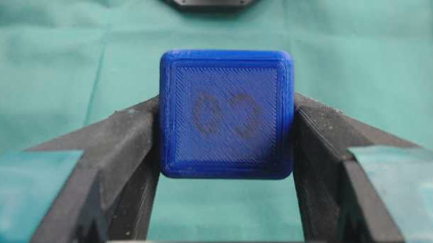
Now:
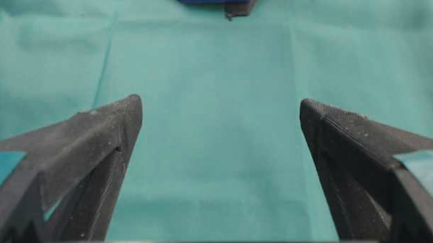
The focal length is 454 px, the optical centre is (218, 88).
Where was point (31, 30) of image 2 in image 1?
[21, 42]
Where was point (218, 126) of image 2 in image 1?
hidden
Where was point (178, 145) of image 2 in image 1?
hidden
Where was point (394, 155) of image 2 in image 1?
on the gripper
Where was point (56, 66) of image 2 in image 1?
[46, 80]
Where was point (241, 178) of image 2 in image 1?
[240, 200]
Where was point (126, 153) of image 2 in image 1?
on the gripper
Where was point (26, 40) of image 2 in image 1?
[15, 52]
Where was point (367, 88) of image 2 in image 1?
[370, 101]
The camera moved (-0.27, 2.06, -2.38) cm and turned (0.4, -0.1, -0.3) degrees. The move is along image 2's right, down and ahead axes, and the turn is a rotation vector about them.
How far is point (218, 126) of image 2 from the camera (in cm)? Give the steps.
In image 1: hidden, so can't triangulate
Estimated depth ~ 52.0 cm
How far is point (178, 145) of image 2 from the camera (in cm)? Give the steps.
In image 1: hidden, so can't triangulate
Estimated depth ~ 50.4 cm
